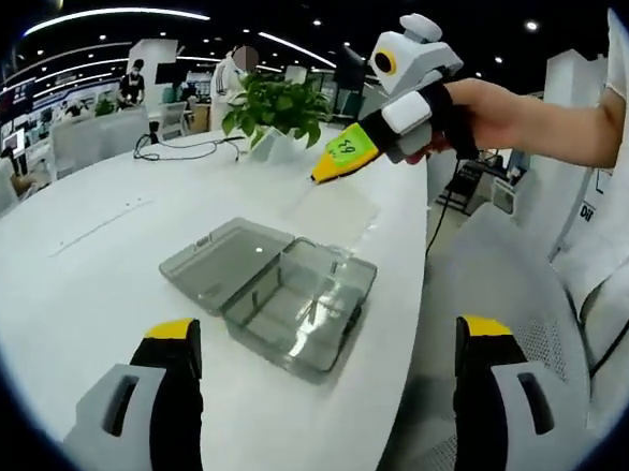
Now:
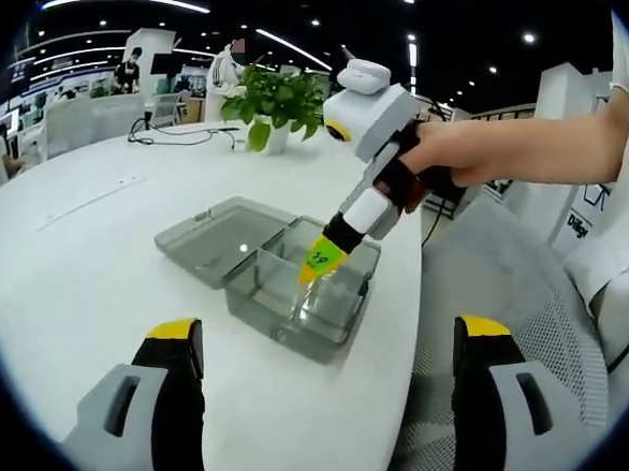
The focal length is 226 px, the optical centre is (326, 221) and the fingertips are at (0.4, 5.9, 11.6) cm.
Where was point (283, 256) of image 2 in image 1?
[280, 280]
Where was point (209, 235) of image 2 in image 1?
[211, 260]
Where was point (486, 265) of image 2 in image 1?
[489, 274]
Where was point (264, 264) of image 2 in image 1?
[262, 288]
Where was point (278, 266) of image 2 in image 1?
[275, 290]
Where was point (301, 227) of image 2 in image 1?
[298, 250]
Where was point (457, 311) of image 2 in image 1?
[459, 314]
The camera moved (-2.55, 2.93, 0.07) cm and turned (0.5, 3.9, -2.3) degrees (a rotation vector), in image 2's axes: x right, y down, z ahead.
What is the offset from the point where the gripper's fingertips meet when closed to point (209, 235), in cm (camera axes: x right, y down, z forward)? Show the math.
In image 1: (211, 260)
Lens distortion: too large to triangulate
Depth: about 25.0 cm
Right of the camera: about -14.2 cm
Down from the camera: about 1.7 cm
Offset = (right, down, depth) - fingertips = (-14.2, 1.7, 25.0) - (0.4, 5.9, 11.6) = (-14.6, -4.2, 13.4) cm
If I closed now, would that point be between the fingertips? no
